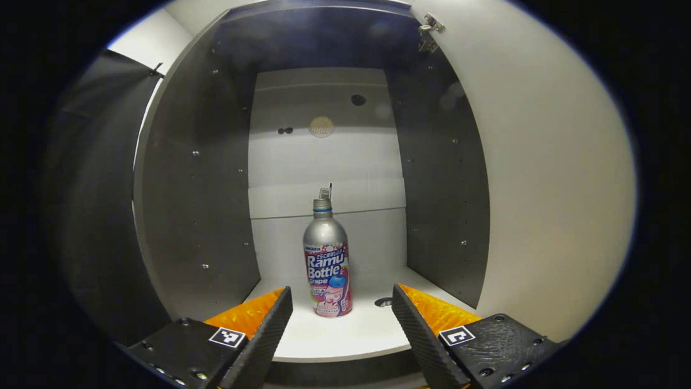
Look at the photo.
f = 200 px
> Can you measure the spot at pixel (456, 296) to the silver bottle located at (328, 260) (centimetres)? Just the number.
20.0
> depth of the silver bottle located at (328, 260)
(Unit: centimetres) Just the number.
22.6
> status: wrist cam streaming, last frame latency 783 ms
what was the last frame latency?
783 ms
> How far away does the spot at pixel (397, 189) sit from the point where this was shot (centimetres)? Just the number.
42.1
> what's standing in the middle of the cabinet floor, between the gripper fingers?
It's a silver Ramu Bottle grape container with a pink and purple label.
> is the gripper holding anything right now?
No, the fingers are open with nothing between them in their grip.
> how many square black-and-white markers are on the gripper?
There are two, one on each side.
